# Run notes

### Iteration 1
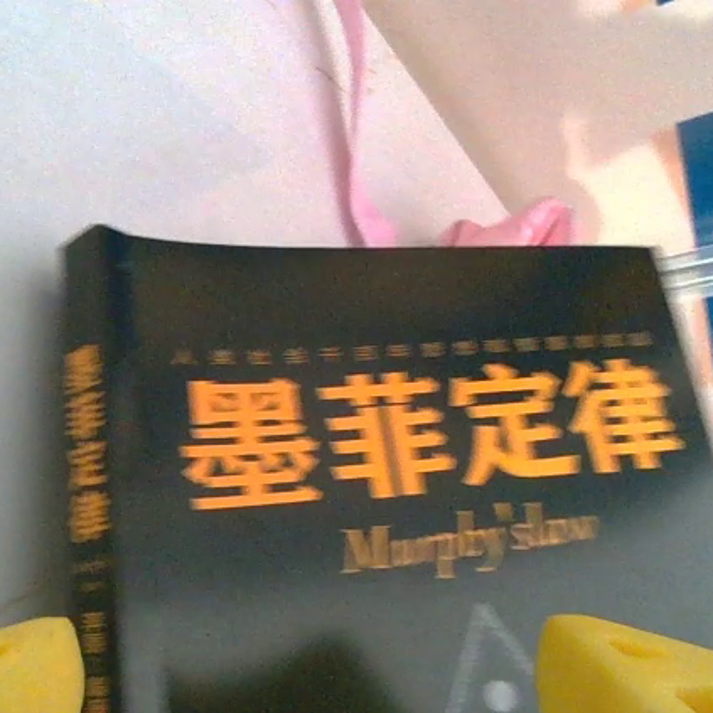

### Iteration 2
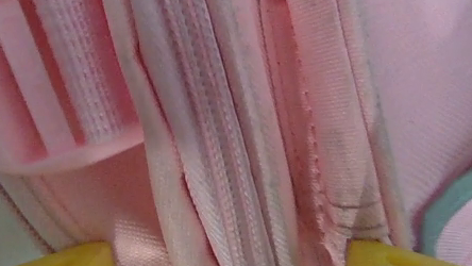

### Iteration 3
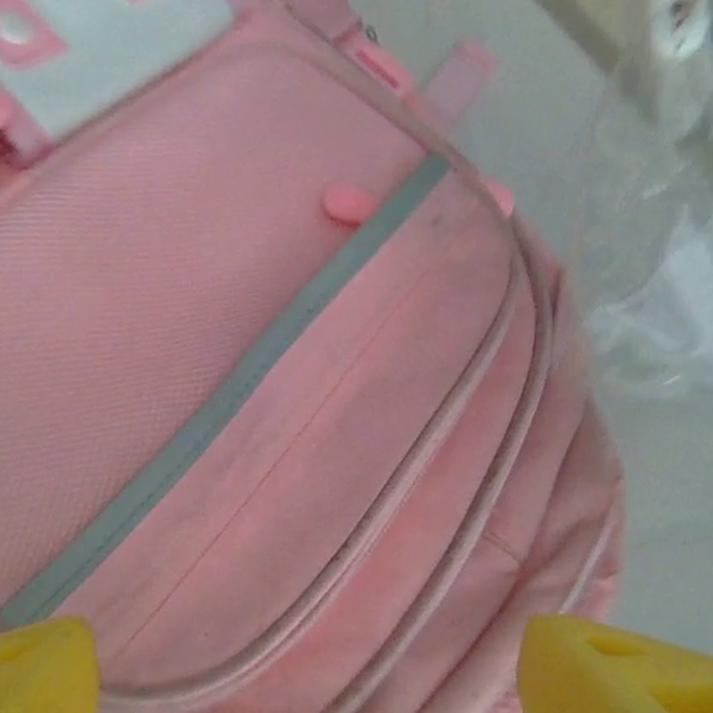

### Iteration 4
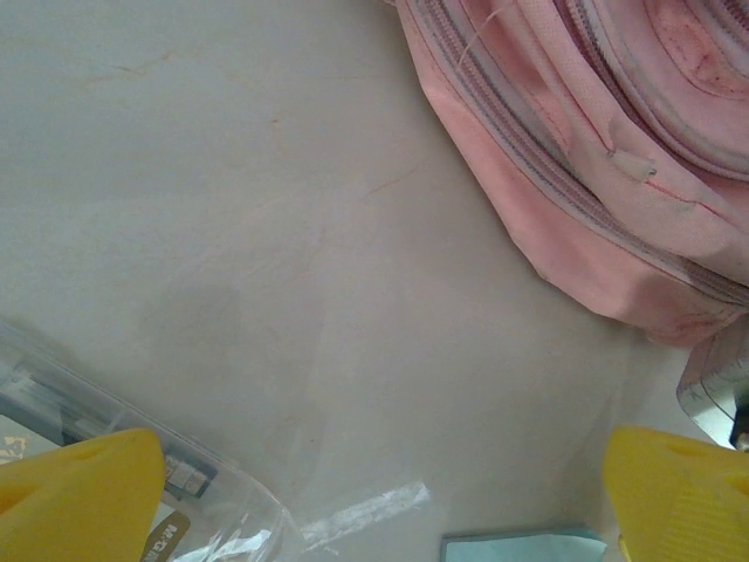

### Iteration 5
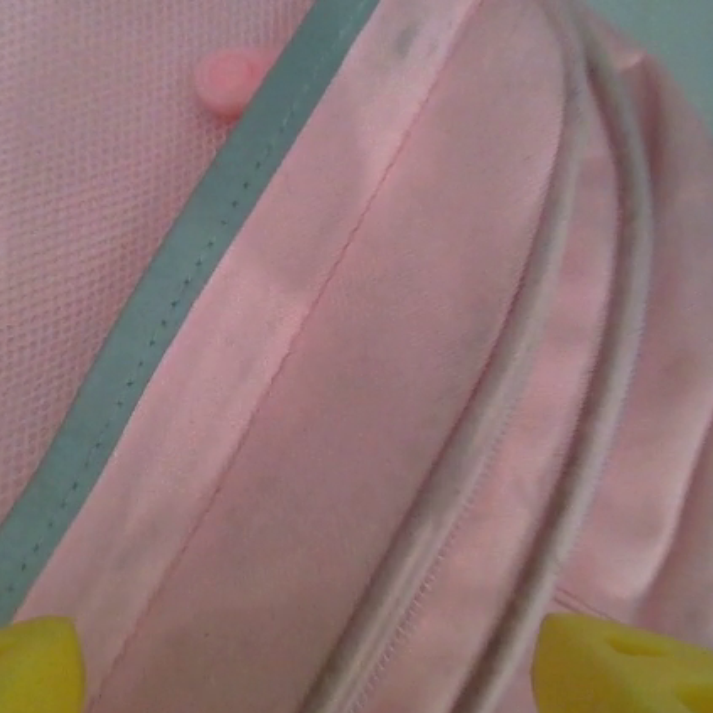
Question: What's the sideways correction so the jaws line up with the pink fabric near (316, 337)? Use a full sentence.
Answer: Taken left-right from the claw, the pink fabric near (316, 337) is located 0.1 cm right.

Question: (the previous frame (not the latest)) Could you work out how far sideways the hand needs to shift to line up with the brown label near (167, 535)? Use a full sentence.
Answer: The TCP must translate sideways to align with the brown label near (167, 535), by 6.7 cm left.

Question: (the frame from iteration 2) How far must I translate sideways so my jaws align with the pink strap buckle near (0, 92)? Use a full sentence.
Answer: The left/right displacement of the pink strap buckle near (0, 92) relative to the tool tip is 3.9 cm left.

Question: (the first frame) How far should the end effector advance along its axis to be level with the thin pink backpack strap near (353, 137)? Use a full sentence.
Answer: The gripper's remaining advance to be level with the thin pink backpack strap near (353, 137) is 24.8 cm.

